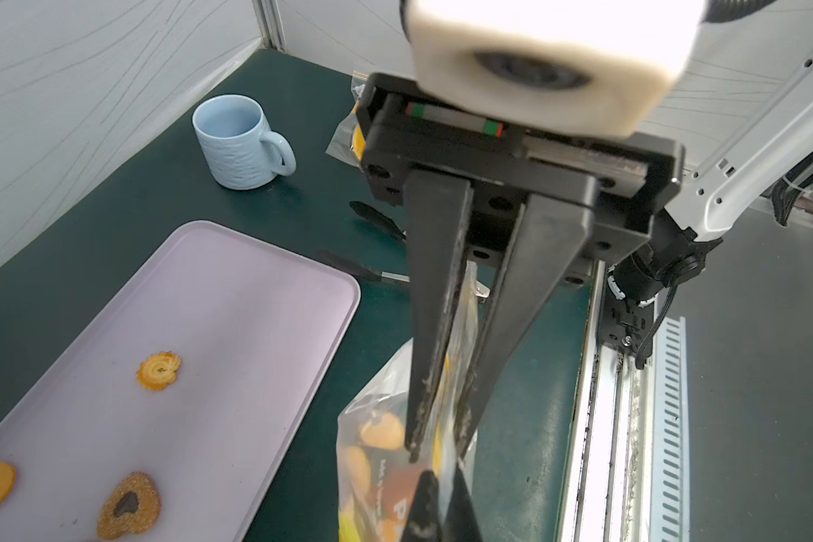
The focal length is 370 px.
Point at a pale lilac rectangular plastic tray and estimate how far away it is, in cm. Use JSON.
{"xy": [231, 302], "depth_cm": 45.9}
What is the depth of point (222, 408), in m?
0.398
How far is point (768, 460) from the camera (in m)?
0.430
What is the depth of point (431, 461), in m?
0.101
